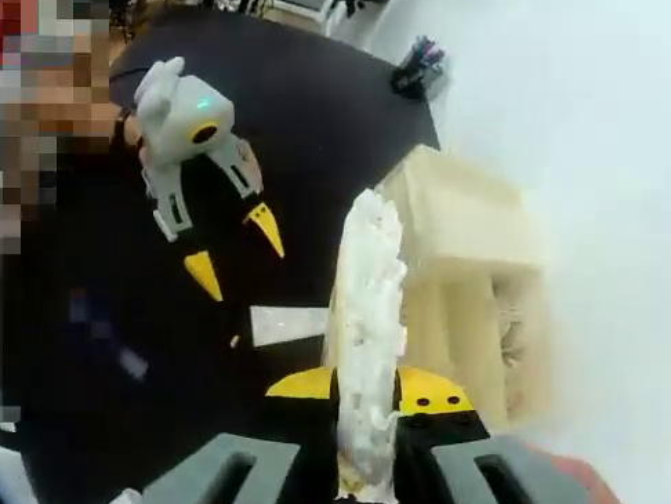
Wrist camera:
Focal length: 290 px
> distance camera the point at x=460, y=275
13.1 inches
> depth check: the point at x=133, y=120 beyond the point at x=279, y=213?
no
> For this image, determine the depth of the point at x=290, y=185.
15.4 inches
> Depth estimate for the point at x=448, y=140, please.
22.2 inches
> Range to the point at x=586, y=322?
10.4 inches
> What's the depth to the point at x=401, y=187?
13.1 inches
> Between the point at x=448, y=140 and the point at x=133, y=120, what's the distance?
22.8 inches
